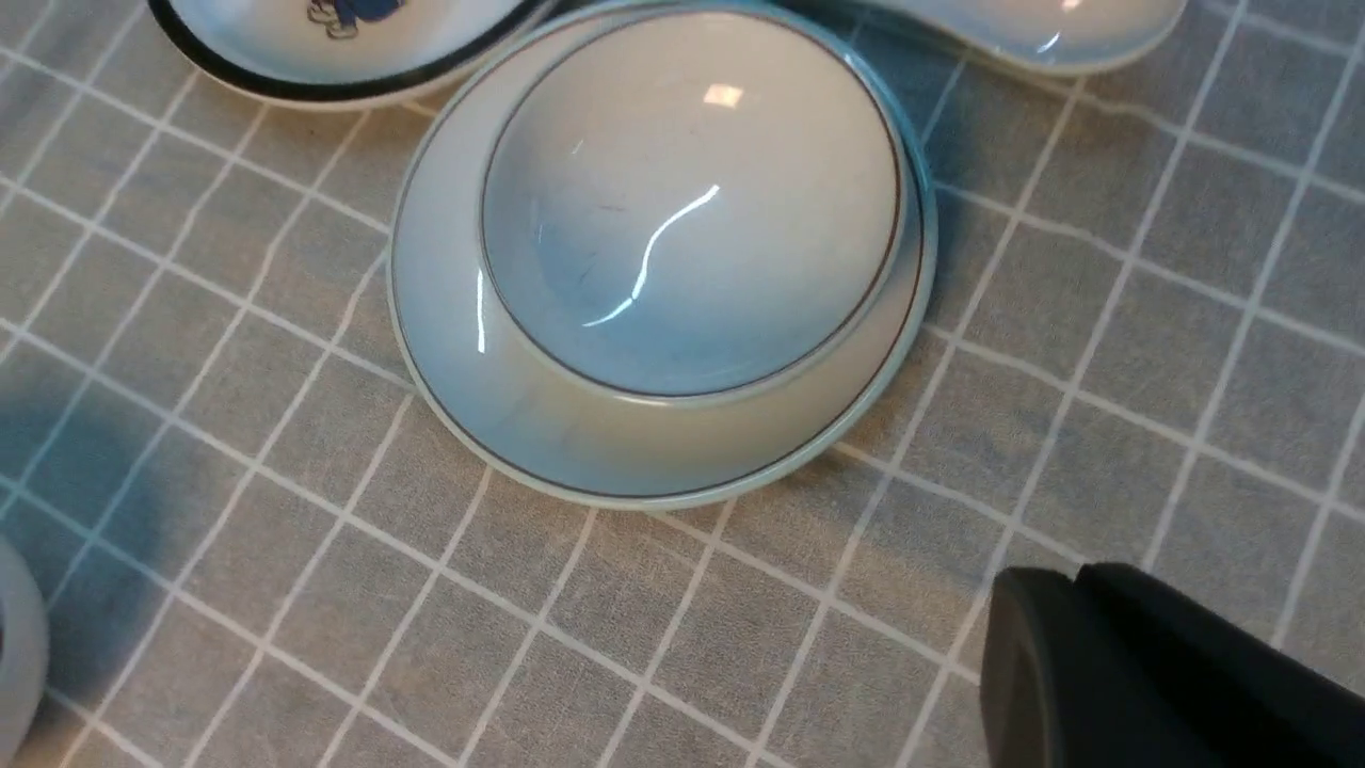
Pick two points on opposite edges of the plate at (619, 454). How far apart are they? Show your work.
Physical span ≈ 18.0 cm
Edge pixels: (391, 256), (934, 256)
Span in the image = 934 - 391 = 543 px
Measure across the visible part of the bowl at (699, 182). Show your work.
Physical span ≈ 12.6 cm
Edge pixels: (488, 164), (897, 246)
Span in the image = √((897 - 488)² + (246 - 164)²) = 417 px
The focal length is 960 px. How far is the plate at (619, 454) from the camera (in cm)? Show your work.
Distance from the camera = focal length × physical span / span in the image = 960 × 18.0 / 543 = 31.8 cm
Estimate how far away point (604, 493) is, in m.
0.30
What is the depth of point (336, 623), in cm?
31.5
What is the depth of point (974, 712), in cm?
28.2
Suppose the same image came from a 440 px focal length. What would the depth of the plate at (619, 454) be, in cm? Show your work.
Distance from the camera = focal length × physical span / span in the image = 440 × 18.0 / 543 = 14.6 cm
